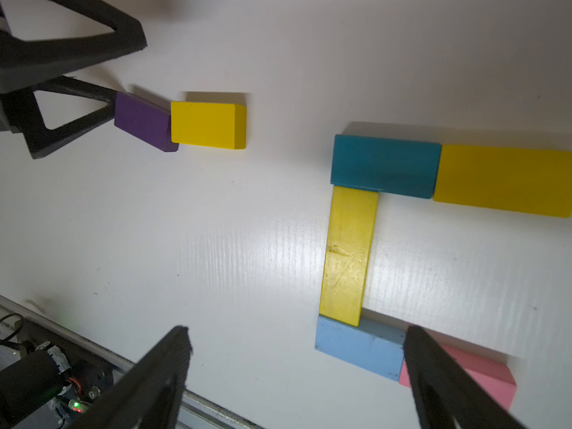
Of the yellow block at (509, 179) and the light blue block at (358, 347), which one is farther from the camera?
The light blue block sits farther back.
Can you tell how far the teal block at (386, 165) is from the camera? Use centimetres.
14.8 cm from the camera.
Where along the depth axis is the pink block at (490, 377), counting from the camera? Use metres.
Somewhere near 0.150 m.
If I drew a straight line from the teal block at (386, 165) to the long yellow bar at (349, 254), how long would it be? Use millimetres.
60 mm
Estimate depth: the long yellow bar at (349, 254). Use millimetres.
It's roughly 169 mm from the lens.
